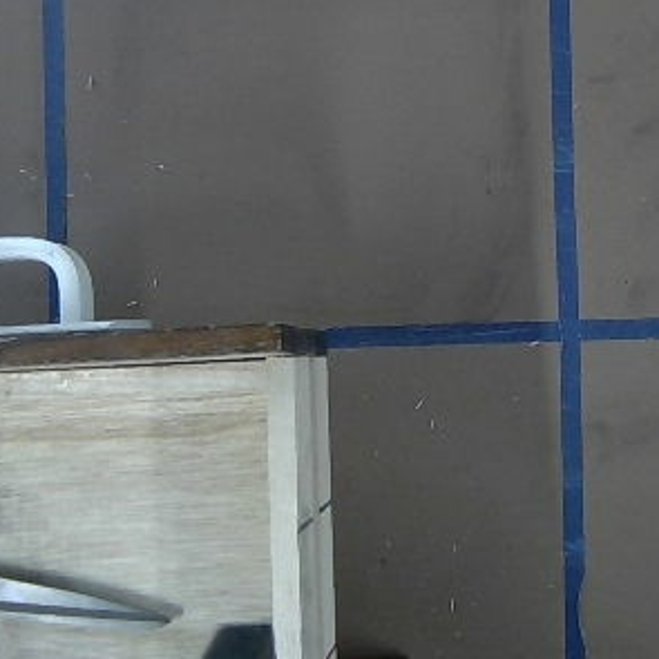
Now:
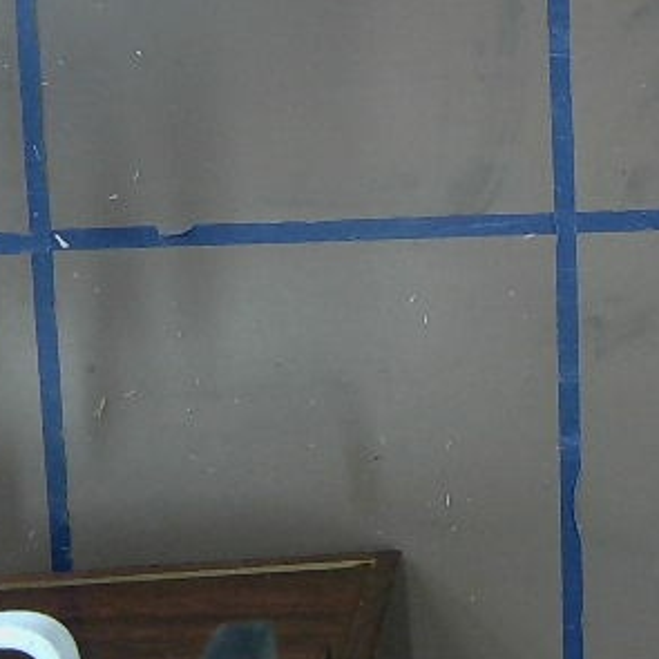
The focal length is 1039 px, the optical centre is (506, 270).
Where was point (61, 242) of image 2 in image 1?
hidden
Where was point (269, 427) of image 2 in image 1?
hidden
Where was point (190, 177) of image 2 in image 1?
[207, 285]
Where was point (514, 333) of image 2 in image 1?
[519, 439]
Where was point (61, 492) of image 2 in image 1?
hidden
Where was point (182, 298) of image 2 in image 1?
hidden
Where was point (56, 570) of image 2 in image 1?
out of view
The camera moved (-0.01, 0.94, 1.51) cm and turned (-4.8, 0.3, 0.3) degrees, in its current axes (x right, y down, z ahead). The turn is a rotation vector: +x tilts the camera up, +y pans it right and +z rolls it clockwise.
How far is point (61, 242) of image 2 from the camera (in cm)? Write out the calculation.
In image 1: hidden, so can't triangulate
Depth by eye ≈ 48.9 cm
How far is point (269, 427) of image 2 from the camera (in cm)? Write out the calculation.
In image 1: hidden, so can't triangulate
Depth by eye ≈ 49.9 cm
